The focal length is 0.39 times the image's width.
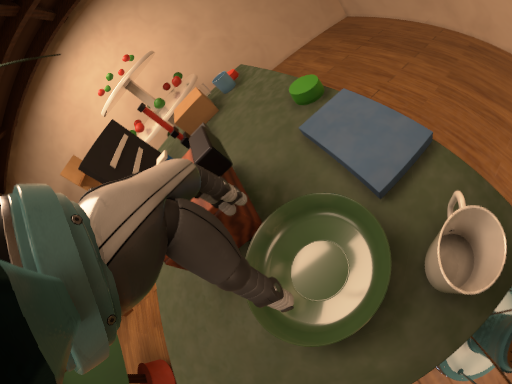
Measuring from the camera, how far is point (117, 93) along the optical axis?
1167 millimetres

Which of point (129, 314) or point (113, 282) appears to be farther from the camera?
point (129, 314)

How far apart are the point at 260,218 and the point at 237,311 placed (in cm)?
22.6

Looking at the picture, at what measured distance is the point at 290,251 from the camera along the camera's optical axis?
0.38m

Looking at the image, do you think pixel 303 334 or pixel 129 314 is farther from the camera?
pixel 129 314

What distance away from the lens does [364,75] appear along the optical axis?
1556mm

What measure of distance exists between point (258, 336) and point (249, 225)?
0.792 feet

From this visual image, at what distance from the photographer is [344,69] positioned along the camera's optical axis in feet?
5.80

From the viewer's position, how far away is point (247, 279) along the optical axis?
0.327ft

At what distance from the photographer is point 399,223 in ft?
0.92

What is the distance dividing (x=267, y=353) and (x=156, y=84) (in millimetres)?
3029

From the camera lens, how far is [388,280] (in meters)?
0.21

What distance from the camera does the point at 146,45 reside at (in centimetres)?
185.8

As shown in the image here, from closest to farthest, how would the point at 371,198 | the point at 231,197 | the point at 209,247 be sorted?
the point at 209,247
the point at 231,197
the point at 371,198

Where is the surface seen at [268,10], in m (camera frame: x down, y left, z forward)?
(-2.677, -0.184, 2.079)

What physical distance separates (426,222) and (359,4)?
3817 mm

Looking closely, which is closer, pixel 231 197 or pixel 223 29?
pixel 231 197

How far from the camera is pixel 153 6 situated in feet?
5.01

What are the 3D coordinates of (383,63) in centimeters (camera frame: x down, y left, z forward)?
(-133.0, -131.9, 146.5)

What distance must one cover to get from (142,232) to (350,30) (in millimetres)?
3527

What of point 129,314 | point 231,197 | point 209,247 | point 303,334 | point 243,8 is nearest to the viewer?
point 209,247

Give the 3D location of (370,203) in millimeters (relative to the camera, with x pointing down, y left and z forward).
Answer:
(22, -214, 331)

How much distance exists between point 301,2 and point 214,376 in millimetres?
3947
